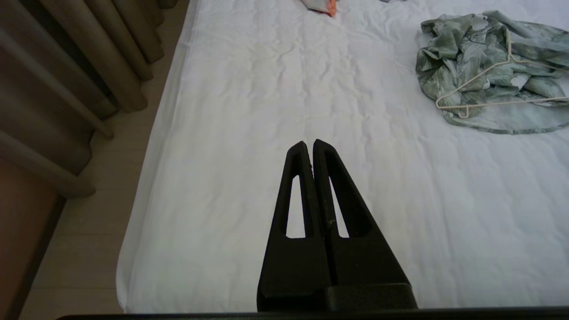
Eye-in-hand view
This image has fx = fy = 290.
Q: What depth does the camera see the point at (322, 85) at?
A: about 69.7 cm
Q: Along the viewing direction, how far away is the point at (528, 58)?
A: about 63.7 cm
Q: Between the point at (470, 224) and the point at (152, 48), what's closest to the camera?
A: the point at (470, 224)
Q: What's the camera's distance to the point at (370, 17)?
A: about 81.7 cm
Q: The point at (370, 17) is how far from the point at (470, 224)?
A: about 62.0 cm
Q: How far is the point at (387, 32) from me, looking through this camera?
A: about 78.0 cm
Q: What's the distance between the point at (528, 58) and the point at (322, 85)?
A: about 46.1 cm
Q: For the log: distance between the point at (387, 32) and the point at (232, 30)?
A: about 43.2 cm
